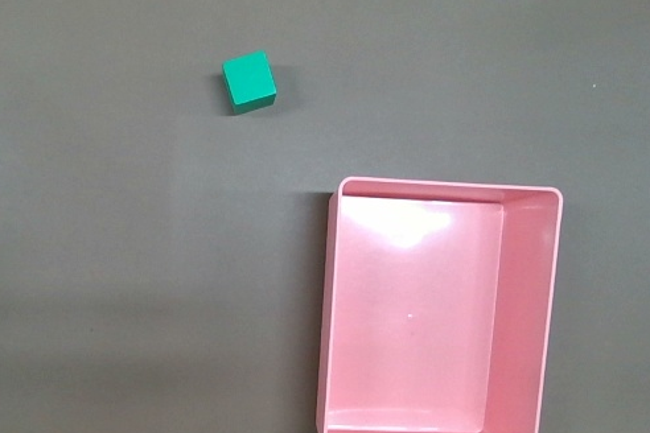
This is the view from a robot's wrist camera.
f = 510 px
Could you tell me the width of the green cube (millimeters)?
52 millimetres
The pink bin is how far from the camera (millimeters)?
584 millimetres
